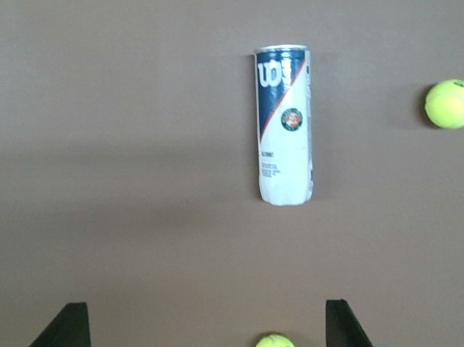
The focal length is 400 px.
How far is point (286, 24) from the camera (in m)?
0.567
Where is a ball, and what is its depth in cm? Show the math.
Pixel: (453, 101)
Edges: (452, 79), (452, 128)
Size in pixels = 128 - 79 = 49 px
Real size ≈ 6.6 cm
Distance from the camera = focal length * real size / size in pixels = 400 * 6.6 / 49 = 53.9 cm
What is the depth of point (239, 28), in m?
0.567
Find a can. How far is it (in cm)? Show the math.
Pixel: (281, 64)
Edges: (282, 45), (285, 205)
Size in pixels = sqrt((285 - 282)^2 + (205 - 45)^2) = 160 px
Real size ≈ 20.7 cm
Distance from the camera = focal length * real size / size in pixels = 400 * 20.7 / 160 = 51.8 cm
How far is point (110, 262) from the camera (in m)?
0.620
